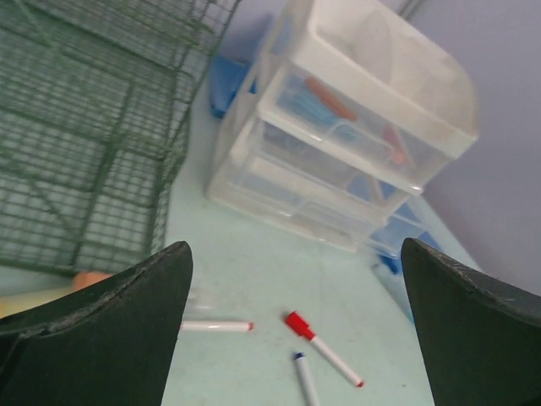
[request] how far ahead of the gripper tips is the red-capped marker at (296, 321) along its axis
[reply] 6.6 centimetres
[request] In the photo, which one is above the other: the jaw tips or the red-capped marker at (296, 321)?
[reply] the jaw tips
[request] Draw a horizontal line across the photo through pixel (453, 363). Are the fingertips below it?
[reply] no
